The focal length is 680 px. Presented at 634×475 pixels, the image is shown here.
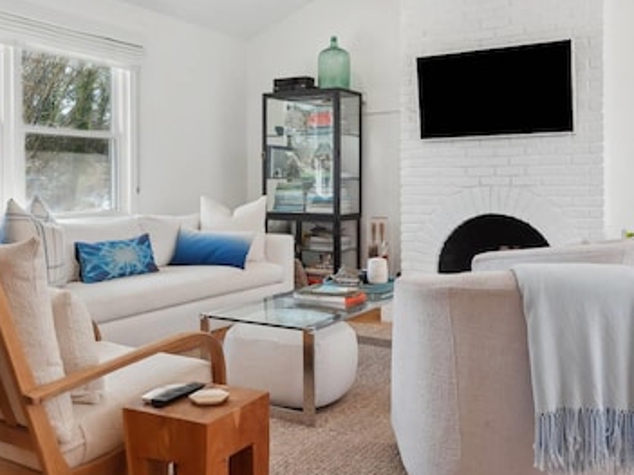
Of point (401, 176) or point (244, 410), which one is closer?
point (244, 410)

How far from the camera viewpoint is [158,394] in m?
1.92

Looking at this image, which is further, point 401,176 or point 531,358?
point 401,176

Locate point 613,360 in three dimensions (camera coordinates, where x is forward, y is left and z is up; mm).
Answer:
(1788, -773, -318)

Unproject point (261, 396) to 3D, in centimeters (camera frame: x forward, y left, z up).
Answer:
(198, 16, -45)

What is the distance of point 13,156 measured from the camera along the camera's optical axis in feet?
14.2

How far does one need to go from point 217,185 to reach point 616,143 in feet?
10.6

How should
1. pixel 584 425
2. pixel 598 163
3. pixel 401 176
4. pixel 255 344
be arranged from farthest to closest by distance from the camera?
pixel 401 176 > pixel 598 163 > pixel 255 344 > pixel 584 425

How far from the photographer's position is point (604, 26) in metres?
4.38

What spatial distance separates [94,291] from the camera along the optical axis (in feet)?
12.0

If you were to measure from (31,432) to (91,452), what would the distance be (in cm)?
21

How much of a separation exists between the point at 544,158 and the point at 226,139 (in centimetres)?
277

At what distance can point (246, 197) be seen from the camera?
6257mm

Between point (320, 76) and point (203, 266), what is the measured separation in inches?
79.9

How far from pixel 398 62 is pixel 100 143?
242 centimetres

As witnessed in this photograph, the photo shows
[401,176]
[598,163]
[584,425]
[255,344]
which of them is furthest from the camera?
[401,176]

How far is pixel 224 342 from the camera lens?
10.4 feet

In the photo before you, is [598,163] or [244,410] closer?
[244,410]

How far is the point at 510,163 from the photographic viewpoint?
4.76 m

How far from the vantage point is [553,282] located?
1797mm

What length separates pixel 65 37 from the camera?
452 cm

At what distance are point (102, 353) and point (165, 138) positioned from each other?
3306 mm

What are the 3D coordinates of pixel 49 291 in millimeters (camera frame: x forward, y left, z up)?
(1880, 725, -144)
